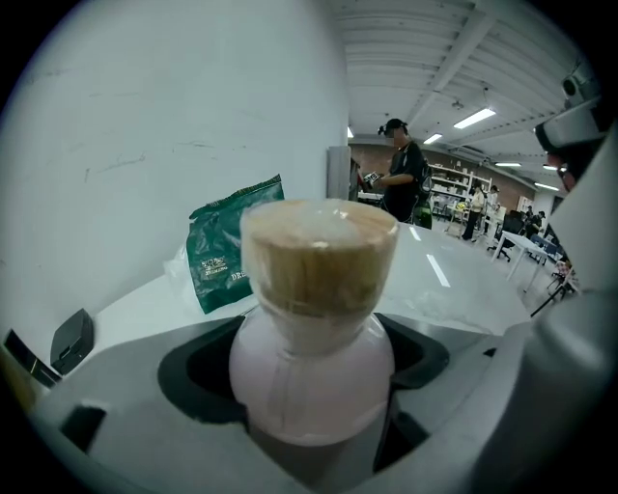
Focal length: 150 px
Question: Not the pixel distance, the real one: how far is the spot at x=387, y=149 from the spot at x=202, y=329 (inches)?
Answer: 235.4 inches.

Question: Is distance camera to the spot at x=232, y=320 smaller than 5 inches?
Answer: Yes.

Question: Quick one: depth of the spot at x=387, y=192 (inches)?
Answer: 45.1 inches.

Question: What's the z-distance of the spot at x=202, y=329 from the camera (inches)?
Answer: 2.6 inches.

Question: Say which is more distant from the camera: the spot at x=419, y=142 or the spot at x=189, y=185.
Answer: The spot at x=419, y=142.

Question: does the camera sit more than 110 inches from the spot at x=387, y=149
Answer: Yes.

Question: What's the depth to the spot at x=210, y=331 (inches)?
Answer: 2.7 inches.

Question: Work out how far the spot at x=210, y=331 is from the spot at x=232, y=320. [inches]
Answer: 0.6 inches.

